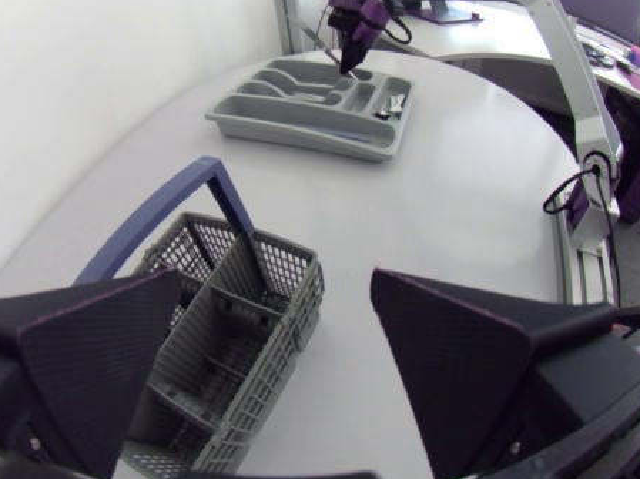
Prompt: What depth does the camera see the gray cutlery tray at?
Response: Depth: 0.572 meters.

